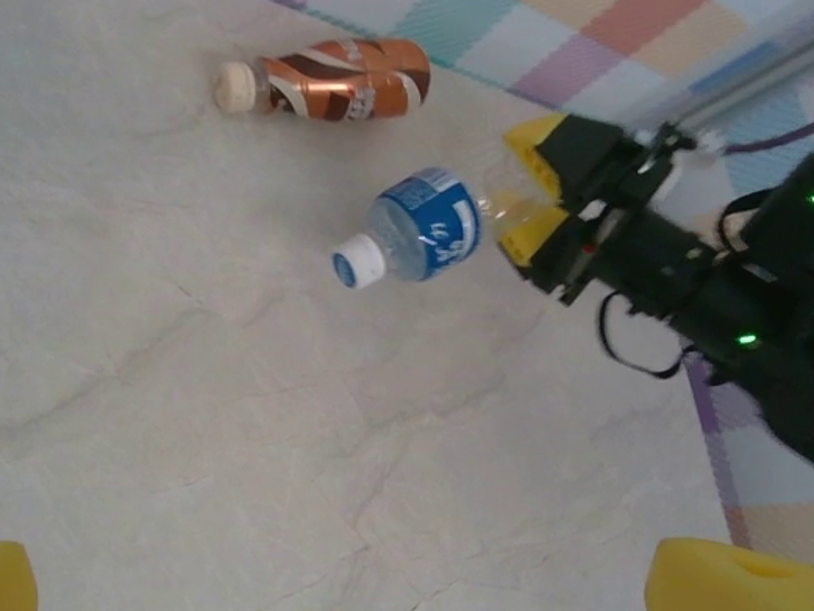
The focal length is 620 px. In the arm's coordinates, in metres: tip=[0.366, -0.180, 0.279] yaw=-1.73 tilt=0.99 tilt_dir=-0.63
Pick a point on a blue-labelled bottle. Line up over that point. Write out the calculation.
Blue-labelled bottle: pixel (425, 230)
Going straight down, the gripper lands at: (30, 584)
Error right in the image ≈ 0.168 m
Error up in the image ≈ 0.197 m
Image right, in the arm's axes = (cos(yaw), sin(yaw)) = (cos(-1.73), sin(-1.73)) = (-0.159, -0.987)
Image up, in the arm's axes = (-sin(yaw), cos(yaw)) = (0.987, -0.159)
Move = error right × image right + error up × image up = 0.168 × (-0.159, -0.987) + 0.197 × (0.987, -0.159) = (0.168, -0.197) m
Goal = tip + move = (0.366, -0.180) + (0.168, -0.197) = (0.534, -0.377) m
Length of the move = √(0.168² + (-0.197)²) = 0.259 m
Lined up before the move (within 0.02 m)? 0.259 ≥ 0.02, so no
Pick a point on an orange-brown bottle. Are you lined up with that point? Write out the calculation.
Orange-brown bottle: pixel (336, 82)
Going straight down, the gripper lands at: (30, 584)
Error right in the image ≈ 0.133 m
Error up in the image ≈ 0.329 m
Image right, in the arm's axes = (cos(yaw), sin(yaw)) = (cos(-1.73), sin(-1.73)) = (-0.159, -0.987)
Image up, in the arm's axes = (-sin(yaw), cos(yaw)) = (0.987, -0.159)
Move = error right × image right + error up × image up = 0.133 × (-0.159, -0.987) + 0.329 × (0.987, -0.159) = (0.304, -0.184) m
Goal = tip + move = (0.366, -0.180) + (0.304, -0.184) = (0.670, -0.364) m
Length of the move = √(0.304² + (-0.184)²) = 0.355 m
Lined up (within 0.02 m)? 0.355 ≥ 0.02, so no
